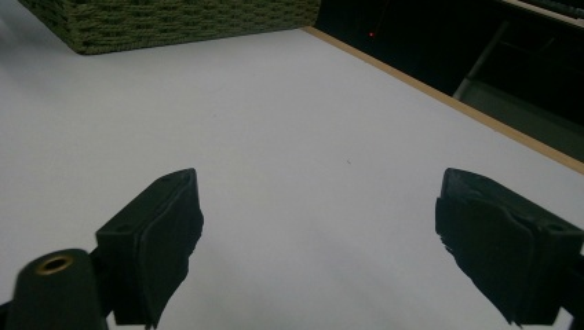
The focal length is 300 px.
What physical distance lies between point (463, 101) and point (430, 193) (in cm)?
153.2

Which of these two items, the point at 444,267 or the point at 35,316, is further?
the point at 444,267

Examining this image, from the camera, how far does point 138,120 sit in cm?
23.0

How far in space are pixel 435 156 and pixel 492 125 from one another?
194mm

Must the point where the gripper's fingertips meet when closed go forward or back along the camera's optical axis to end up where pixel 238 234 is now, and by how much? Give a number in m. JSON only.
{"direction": "forward", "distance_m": 0.062}

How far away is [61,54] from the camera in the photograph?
276 mm

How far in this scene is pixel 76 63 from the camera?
0.886 ft

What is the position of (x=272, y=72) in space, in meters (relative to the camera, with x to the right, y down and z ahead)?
(-0.023, -0.108, 0.350)

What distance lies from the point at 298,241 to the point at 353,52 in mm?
387

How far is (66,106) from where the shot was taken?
0.734ft

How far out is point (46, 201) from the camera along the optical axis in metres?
0.162

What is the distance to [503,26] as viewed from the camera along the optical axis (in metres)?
1.355

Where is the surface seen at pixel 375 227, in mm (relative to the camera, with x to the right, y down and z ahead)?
(57, 43, 204)

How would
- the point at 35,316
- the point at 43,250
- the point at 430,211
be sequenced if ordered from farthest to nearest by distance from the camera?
the point at 430,211 → the point at 43,250 → the point at 35,316

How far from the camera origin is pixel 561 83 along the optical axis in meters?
1.329

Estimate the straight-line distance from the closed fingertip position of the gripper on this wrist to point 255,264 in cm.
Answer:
7.5

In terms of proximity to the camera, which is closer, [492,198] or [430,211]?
[492,198]

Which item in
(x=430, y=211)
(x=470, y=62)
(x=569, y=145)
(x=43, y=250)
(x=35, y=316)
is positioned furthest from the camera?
(x=470, y=62)

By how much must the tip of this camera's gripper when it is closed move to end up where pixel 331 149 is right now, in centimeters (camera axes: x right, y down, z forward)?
(2.6, -2.0, 14.8)

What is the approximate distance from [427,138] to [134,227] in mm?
313

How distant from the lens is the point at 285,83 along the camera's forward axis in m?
0.336

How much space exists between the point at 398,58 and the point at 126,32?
1.754 meters

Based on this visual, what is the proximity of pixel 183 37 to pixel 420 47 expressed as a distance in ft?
5.400

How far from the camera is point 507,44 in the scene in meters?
1.391

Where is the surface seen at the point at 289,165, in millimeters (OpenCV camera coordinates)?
(-1, 1, 232)

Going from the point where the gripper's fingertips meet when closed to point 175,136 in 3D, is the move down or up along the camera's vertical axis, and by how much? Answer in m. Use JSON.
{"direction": "up", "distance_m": 0.028}
